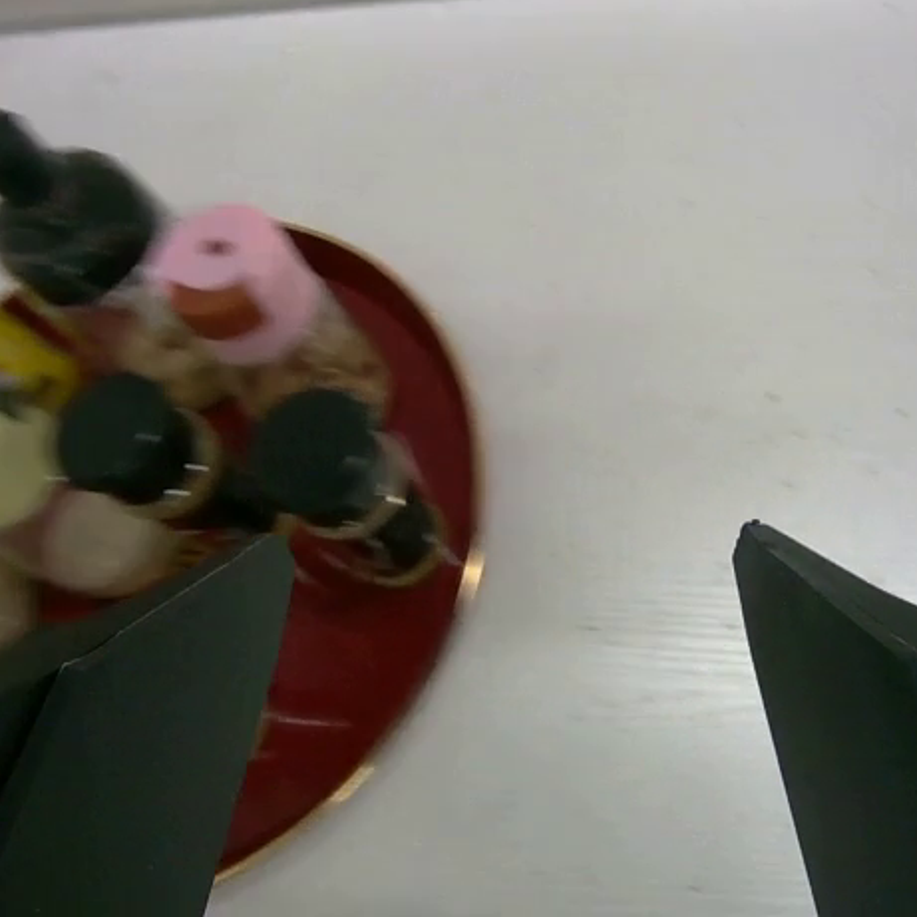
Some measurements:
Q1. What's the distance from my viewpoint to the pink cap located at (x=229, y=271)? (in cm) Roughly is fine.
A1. 26 centimetres

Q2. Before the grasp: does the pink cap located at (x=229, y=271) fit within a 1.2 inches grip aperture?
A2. no

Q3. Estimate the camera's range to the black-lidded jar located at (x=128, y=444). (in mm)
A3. 240 millimetres

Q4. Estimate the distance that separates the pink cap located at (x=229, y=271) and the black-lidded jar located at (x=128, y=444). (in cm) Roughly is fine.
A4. 7 centimetres

